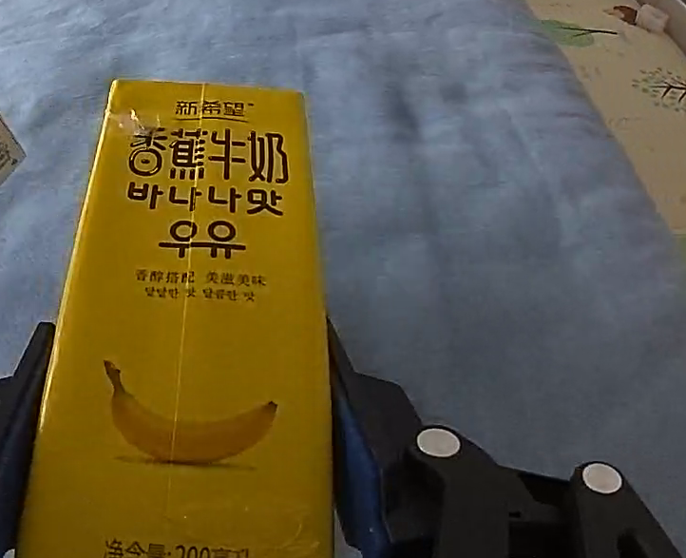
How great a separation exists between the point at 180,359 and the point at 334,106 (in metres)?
0.23

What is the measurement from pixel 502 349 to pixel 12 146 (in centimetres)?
18.2

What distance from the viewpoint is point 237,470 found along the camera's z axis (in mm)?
86

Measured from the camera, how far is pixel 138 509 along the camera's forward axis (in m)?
0.08

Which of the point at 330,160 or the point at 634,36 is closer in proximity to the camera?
the point at 330,160

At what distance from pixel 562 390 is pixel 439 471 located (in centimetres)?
13.5

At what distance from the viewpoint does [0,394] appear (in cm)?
8.3

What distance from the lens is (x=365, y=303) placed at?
0.22m

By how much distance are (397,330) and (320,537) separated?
0.430 ft

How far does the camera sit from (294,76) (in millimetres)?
312

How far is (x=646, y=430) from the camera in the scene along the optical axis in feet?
0.61

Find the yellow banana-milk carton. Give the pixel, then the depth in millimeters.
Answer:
(189, 338), 98 millimeters

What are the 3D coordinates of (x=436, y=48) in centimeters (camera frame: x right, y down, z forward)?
(6.3, -13.7, 33.9)

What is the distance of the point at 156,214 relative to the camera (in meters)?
0.11

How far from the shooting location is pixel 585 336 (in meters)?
0.21

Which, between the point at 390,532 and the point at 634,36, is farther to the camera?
the point at 634,36

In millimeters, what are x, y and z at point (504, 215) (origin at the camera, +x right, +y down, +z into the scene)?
(72, -25, 250)

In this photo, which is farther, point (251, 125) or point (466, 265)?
point (466, 265)
